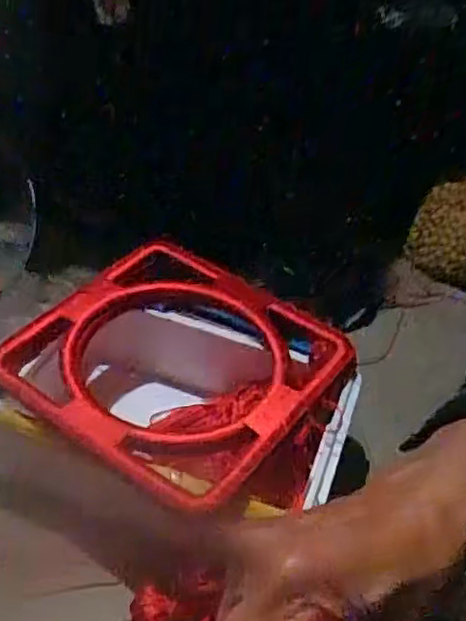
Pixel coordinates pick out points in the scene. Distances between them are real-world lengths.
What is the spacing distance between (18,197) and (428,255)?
27.61 inches

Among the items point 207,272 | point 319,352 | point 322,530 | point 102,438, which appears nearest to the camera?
point 322,530

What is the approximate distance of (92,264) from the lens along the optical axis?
1.154 metres

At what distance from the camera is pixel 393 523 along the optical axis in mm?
255

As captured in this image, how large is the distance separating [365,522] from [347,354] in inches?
22.36

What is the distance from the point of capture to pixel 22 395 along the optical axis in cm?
74.6

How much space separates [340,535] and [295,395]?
516mm

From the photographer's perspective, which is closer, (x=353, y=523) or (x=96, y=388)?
(x=353, y=523)

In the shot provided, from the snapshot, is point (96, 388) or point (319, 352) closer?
point (319, 352)

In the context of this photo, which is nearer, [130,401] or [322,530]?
[322,530]

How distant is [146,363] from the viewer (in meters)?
0.928

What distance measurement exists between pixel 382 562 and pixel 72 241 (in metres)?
0.930

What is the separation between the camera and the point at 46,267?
1.123 meters

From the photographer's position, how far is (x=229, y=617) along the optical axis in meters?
0.233

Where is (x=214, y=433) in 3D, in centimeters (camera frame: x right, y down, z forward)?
(-2.1, 13.5, 72.8)

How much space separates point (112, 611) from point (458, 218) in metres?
0.843

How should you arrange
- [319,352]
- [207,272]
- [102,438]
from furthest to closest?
[207,272] → [319,352] → [102,438]

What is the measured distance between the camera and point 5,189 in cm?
109.0

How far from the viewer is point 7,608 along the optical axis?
73.1cm

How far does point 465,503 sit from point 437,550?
0.030m

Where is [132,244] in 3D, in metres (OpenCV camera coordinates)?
(-0.173, -0.111, 1.148)

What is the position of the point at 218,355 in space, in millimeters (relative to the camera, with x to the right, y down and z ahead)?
(-20, 62, 910)

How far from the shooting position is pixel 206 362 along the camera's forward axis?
3.011 feet
